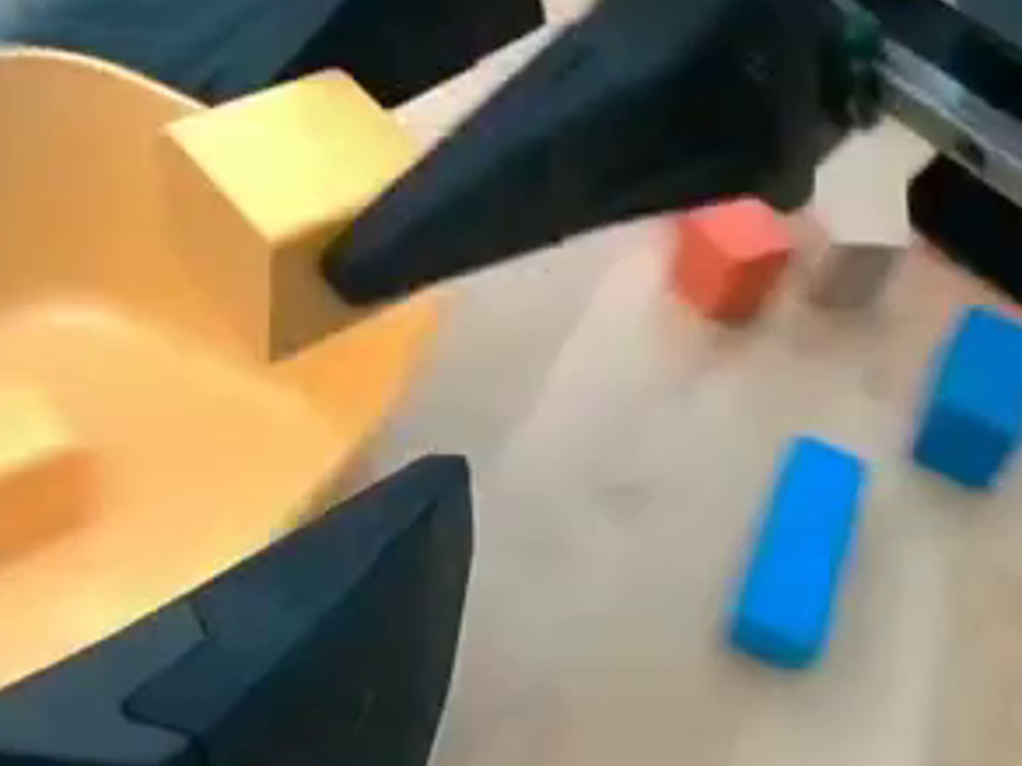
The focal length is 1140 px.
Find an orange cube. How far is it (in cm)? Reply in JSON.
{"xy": [736, 236], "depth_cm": 40.7}
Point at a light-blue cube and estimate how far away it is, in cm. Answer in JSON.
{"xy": [992, 355], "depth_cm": 39.9}
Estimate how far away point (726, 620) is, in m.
0.322
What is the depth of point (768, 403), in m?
0.391
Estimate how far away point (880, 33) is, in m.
0.168
